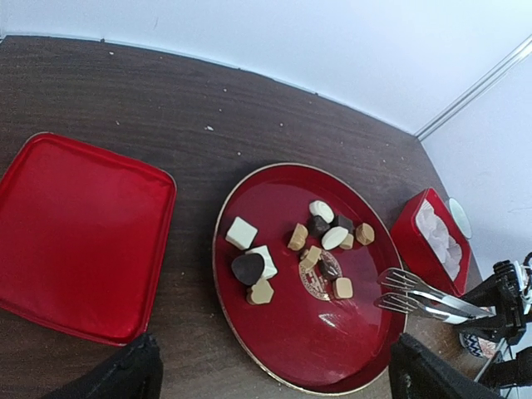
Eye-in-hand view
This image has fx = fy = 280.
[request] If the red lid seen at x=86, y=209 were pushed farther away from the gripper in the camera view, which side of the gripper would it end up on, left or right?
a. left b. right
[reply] a
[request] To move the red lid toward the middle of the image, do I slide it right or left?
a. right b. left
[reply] a
